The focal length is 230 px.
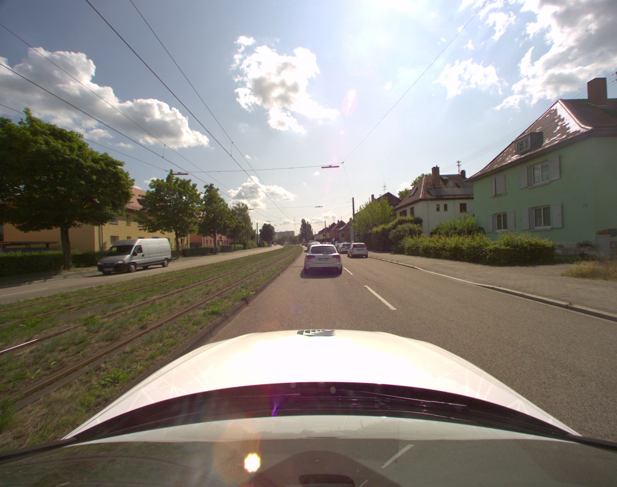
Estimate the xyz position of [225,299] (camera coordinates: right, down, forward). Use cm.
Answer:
(-219, 140, 575)

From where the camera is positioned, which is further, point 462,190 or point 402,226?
point 462,190

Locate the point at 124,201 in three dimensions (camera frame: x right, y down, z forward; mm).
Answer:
(-15758, -3398, 19299)

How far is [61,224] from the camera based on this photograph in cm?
1607

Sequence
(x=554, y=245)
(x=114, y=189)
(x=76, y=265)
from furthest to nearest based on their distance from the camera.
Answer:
(x=76, y=265) → (x=114, y=189) → (x=554, y=245)

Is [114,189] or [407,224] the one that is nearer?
[114,189]

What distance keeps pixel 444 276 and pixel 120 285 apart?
41.6ft

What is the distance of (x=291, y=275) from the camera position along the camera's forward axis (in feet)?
35.7

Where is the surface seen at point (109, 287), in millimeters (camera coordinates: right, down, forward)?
(-7107, 1561, 8066)

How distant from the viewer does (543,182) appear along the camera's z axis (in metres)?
15.4

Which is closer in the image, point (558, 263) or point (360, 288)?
point (360, 288)

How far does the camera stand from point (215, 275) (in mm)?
10531

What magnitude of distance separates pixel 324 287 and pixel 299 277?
8.32ft

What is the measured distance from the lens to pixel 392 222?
32301mm

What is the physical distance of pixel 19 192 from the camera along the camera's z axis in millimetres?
13222

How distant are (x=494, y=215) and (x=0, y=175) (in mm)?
33208

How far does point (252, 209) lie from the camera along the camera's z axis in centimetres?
4895

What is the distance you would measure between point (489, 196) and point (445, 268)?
12375 millimetres

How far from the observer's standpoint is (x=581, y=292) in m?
6.02

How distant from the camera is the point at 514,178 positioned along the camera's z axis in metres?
17.4

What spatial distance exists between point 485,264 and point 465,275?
4043mm

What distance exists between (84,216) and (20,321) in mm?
16127

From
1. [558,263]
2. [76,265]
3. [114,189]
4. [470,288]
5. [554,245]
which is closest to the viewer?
[470,288]
